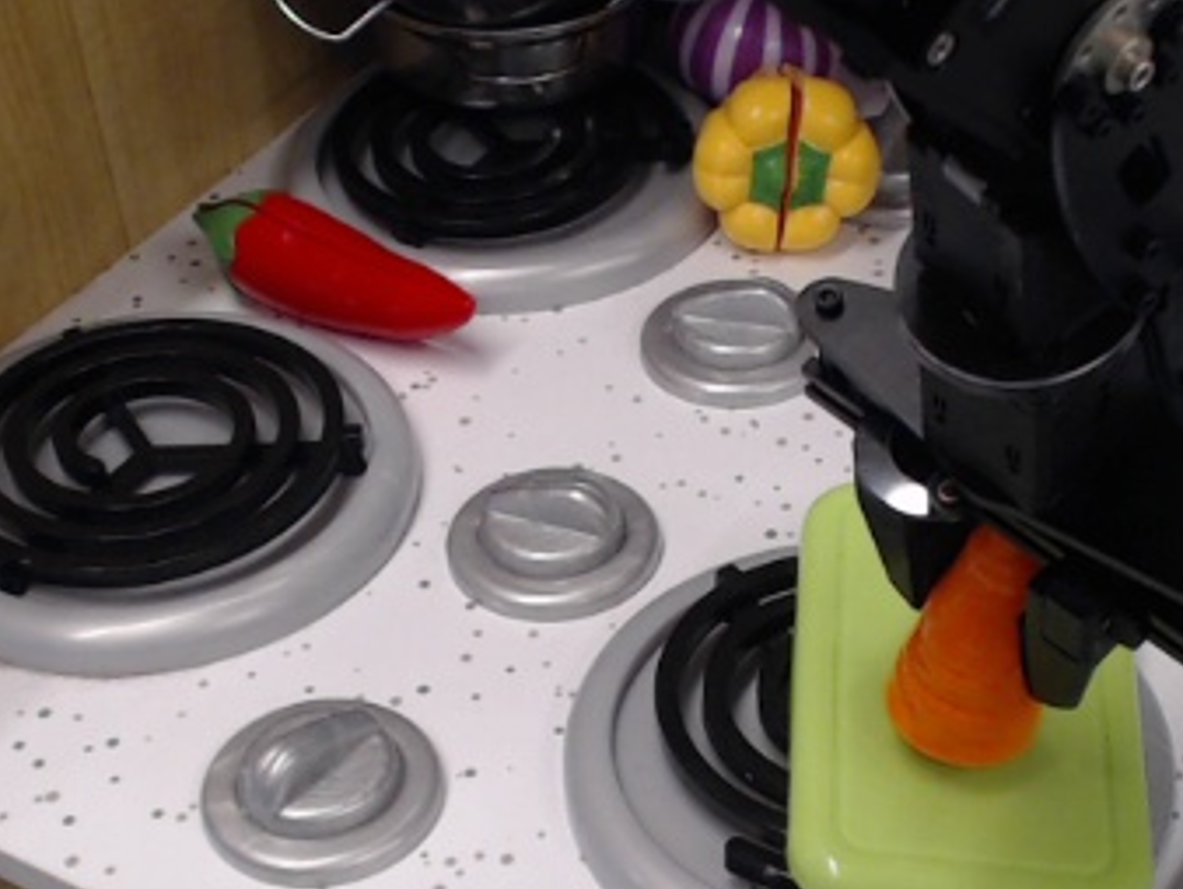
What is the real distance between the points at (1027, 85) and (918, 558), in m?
0.158
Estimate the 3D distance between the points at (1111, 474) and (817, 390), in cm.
6.8
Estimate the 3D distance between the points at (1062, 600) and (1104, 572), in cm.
0.9
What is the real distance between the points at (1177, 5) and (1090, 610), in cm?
12.7
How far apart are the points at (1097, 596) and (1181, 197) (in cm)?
9.0
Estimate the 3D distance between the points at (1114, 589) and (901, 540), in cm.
4.9
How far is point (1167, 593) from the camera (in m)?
0.357
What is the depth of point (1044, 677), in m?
0.404
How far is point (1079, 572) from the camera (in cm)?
37.5
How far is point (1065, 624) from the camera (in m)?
0.378
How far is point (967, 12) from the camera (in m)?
0.248
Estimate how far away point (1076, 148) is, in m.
0.273
